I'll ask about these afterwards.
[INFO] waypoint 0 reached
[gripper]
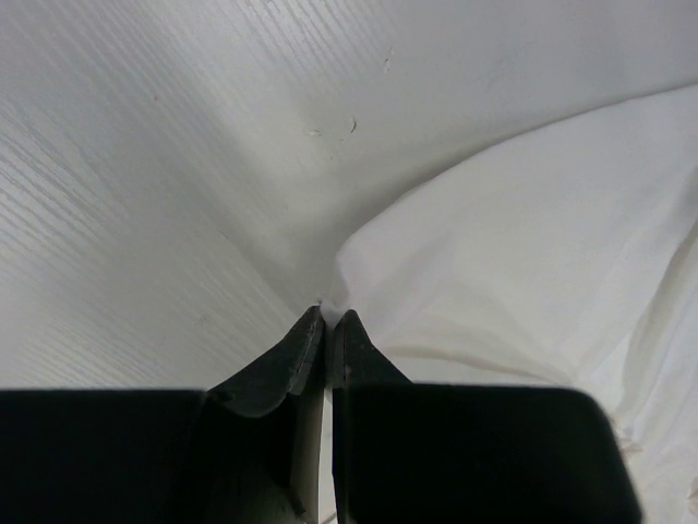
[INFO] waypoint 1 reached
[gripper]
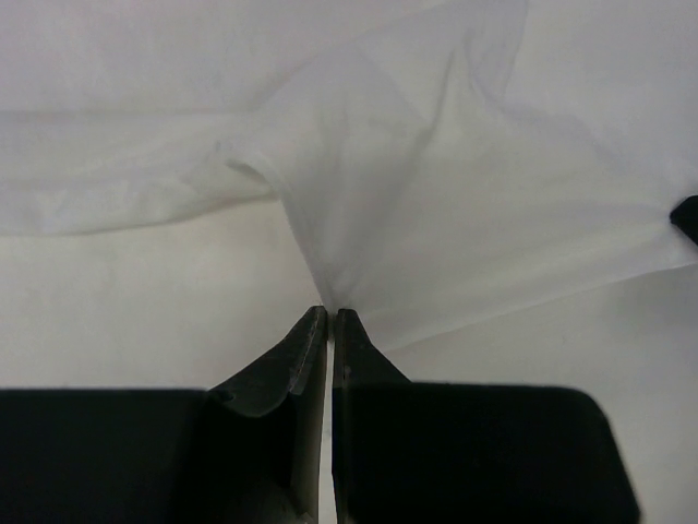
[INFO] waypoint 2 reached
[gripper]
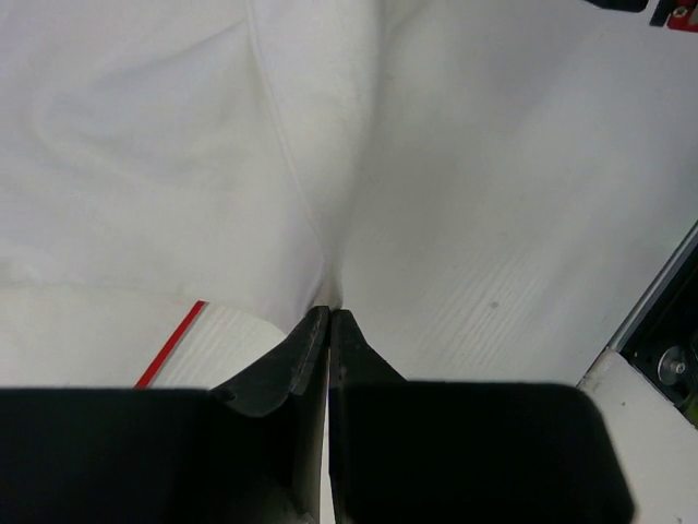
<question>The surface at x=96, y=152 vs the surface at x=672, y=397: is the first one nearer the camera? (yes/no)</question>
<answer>Yes.</answer>
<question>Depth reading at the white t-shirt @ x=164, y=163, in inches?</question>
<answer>7.1 inches.</answer>
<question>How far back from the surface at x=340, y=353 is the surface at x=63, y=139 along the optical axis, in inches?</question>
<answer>2.7 inches.</answer>
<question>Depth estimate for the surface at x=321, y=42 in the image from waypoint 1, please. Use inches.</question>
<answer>6.3 inches.</answer>
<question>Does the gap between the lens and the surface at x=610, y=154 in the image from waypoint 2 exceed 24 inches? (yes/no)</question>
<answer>No.</answer>
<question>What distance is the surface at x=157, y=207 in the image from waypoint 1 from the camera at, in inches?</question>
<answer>6.2 inches.</answer>
